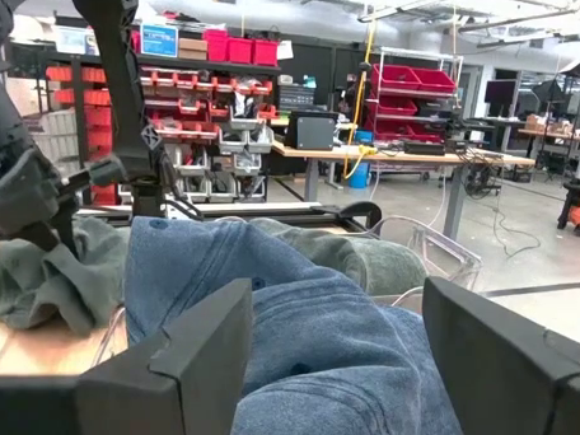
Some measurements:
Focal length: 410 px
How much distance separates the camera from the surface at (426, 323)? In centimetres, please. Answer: around 10.1 centimetres
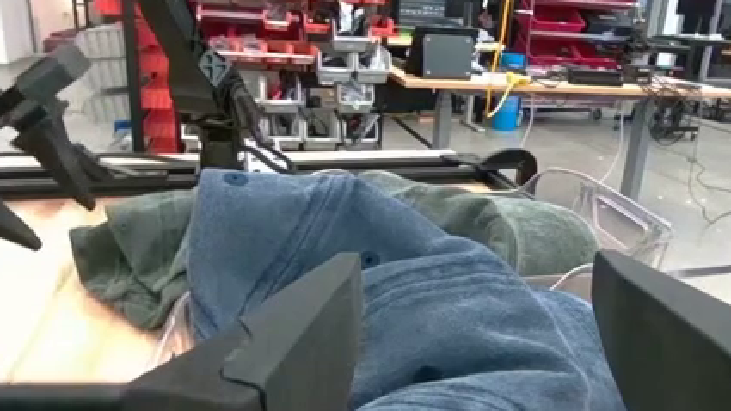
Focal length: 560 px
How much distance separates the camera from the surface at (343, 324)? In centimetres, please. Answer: around 9.2 centimetres
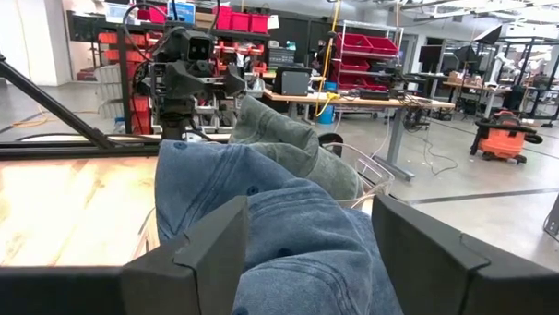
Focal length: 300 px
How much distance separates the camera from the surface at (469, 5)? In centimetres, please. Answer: around 503.5 centimetres
